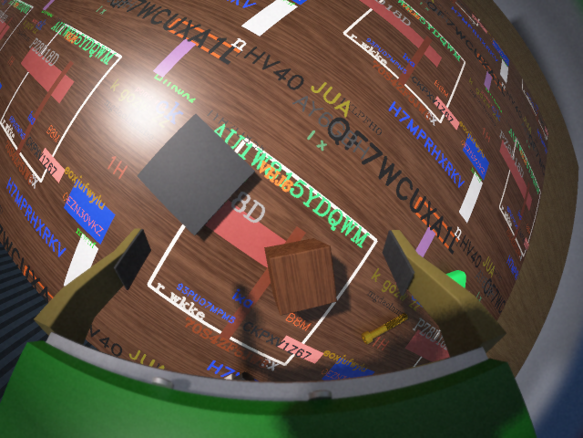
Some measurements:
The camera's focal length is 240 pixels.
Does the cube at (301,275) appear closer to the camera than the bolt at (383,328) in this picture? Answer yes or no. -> Yes.
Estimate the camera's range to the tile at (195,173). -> ~16.1 centimeters.
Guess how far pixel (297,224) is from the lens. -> ~18.7 centimeters.
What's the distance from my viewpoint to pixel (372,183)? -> ~19.8 centimeters.
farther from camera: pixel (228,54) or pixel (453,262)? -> Pixel (453,262).
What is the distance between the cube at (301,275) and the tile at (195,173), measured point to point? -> ~10.2 centimeters.
